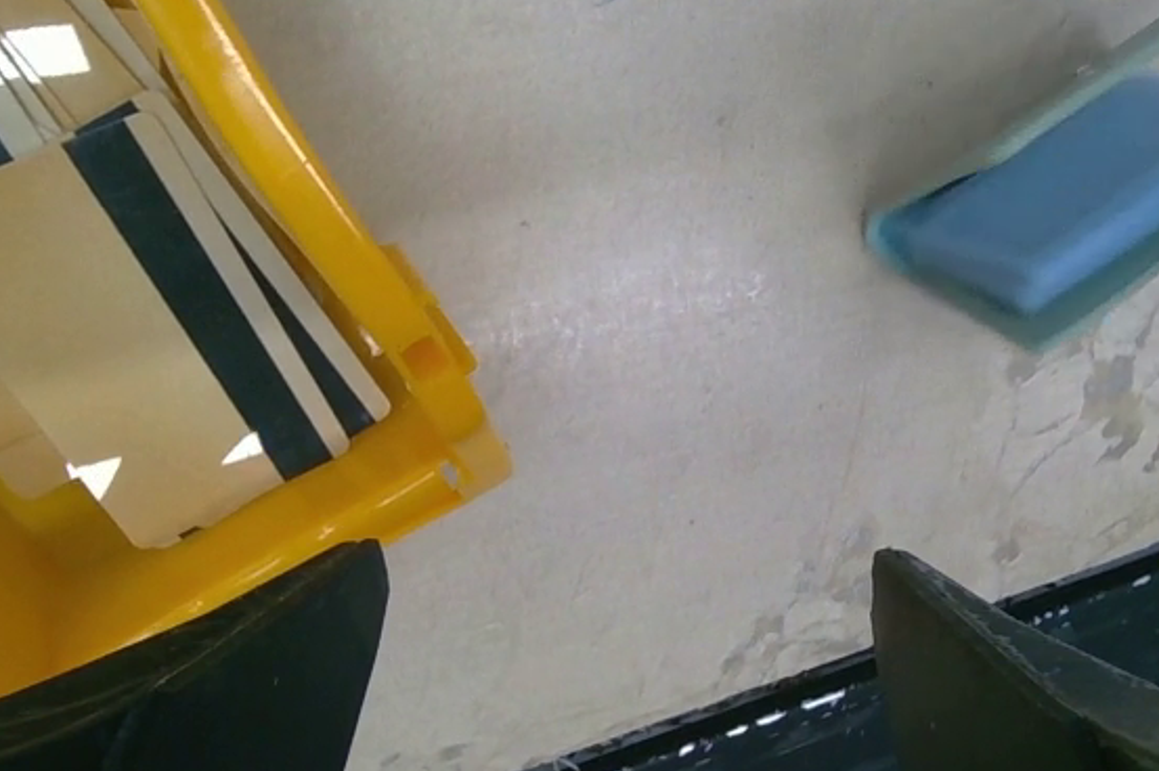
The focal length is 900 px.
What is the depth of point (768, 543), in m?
0.311
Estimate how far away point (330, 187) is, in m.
0.147
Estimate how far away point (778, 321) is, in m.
0.279
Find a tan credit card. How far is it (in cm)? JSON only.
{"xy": [61, 250], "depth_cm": 18.1}
